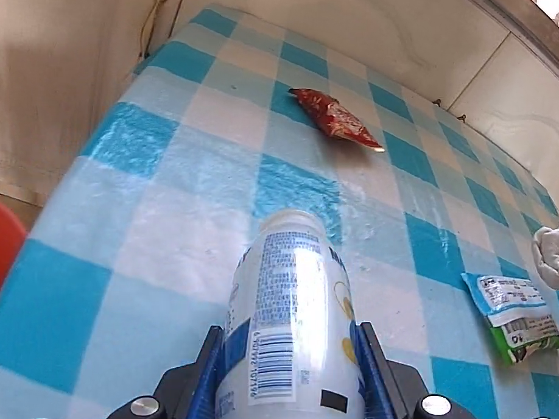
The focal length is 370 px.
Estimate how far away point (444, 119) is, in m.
0.469
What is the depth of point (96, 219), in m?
0.154
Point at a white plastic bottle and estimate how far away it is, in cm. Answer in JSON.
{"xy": [291, 391], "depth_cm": 8.2}
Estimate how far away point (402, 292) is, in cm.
21.5
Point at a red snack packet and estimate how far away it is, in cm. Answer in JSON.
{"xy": [332, 119], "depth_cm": 26.8}
